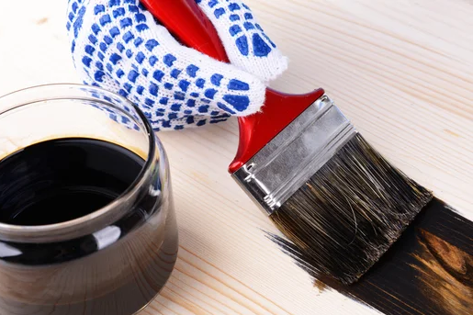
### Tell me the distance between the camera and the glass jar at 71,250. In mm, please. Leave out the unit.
364

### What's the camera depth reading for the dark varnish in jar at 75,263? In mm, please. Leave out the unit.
366

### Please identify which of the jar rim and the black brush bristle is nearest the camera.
jar rim

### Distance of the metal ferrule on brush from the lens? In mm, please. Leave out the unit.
438

